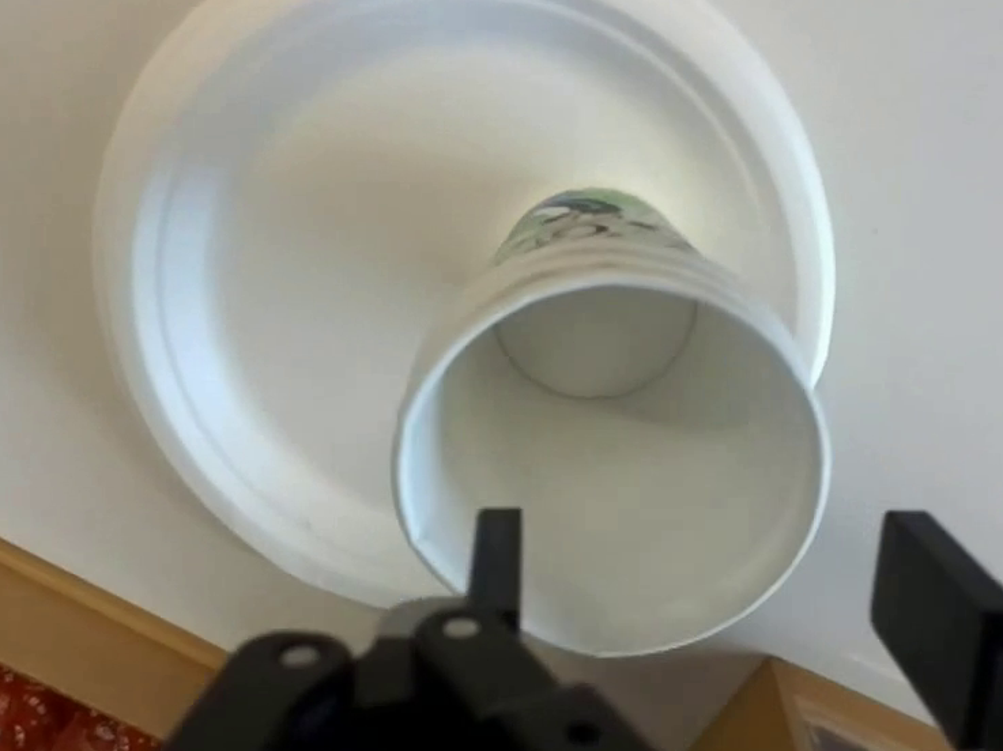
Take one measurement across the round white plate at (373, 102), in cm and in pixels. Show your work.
Real size ≈ 22.4 cm
Opposite edges: (133, 397), (753, 50)
Apparent size = sqrt((753 - 133)^2 + (397 - 50)^2) = 710 px
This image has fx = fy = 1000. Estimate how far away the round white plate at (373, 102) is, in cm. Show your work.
Depth = focal length * real size / apparent size = 1000 * 22.4 / 710 = 31.5 cm
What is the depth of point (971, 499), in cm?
35.0
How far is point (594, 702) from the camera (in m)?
0.100
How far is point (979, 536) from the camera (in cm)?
35.7
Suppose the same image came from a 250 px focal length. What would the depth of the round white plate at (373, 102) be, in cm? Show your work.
Depth = focal length * real size / apparent size = 250 * 22.4 / 710 = 7.9 cm
